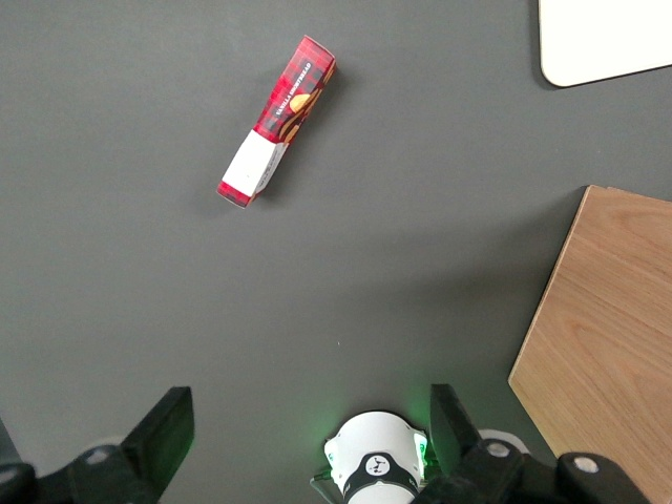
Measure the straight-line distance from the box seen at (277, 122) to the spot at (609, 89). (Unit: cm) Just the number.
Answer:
45.4
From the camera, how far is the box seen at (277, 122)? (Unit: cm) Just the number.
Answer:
47.9
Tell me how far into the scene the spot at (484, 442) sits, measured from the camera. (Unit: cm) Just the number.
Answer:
10.7
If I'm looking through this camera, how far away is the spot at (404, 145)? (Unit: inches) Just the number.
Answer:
22.8
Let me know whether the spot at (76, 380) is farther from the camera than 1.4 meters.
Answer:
No
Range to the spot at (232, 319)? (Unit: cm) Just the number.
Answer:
66.9
